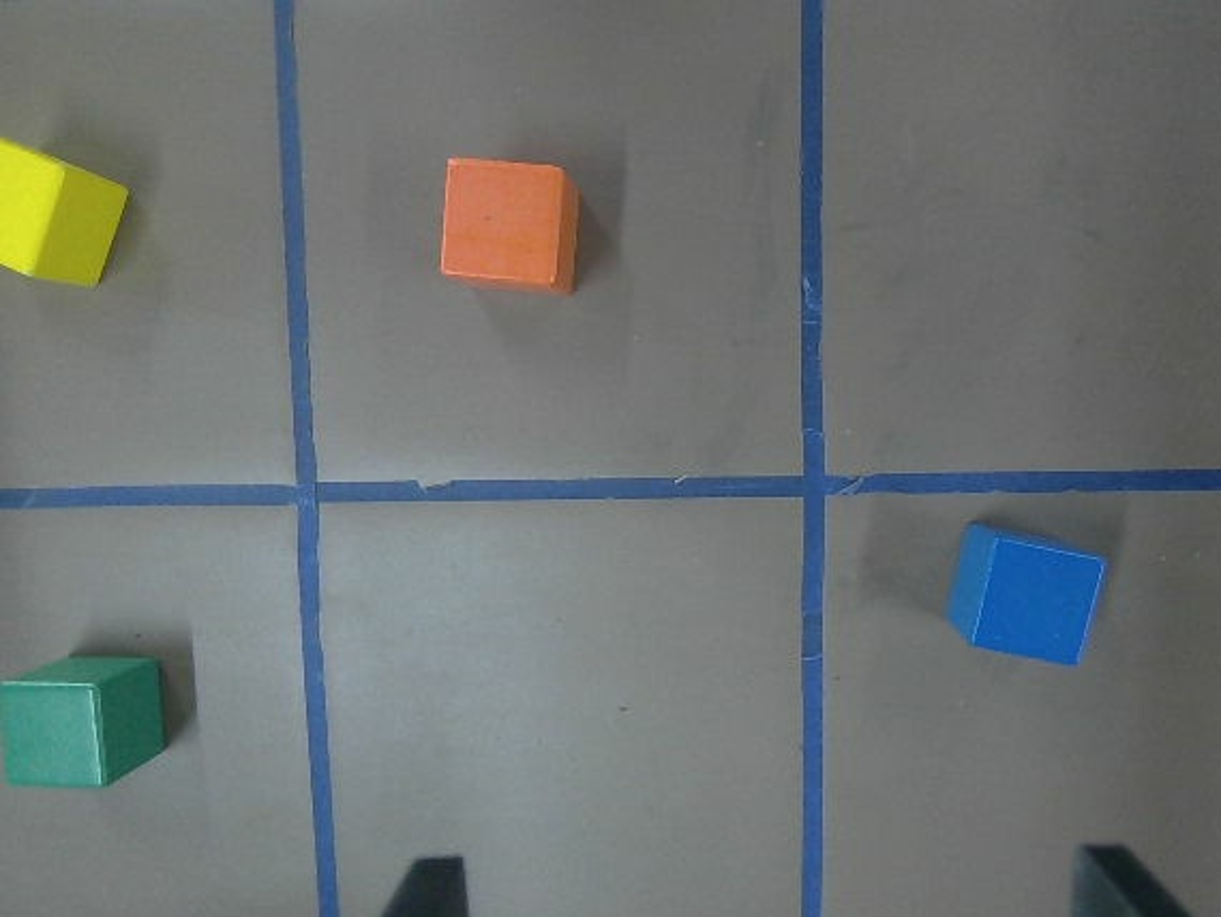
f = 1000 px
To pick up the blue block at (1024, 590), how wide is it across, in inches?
Around 2.4 inches, I'd say.

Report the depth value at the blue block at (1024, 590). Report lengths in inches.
Around 16.8 inches.

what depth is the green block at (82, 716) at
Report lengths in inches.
Roughly 17.7 inches.

